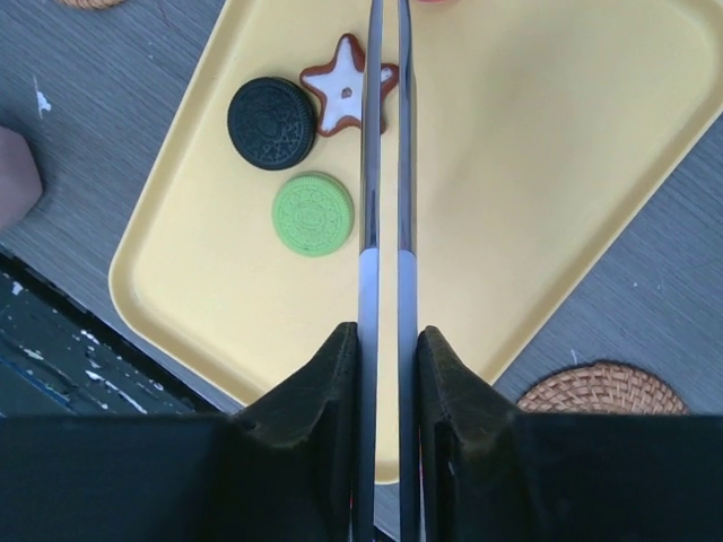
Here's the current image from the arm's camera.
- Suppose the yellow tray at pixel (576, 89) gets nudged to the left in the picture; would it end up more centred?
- Yes
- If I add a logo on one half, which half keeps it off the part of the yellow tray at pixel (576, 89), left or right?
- Left
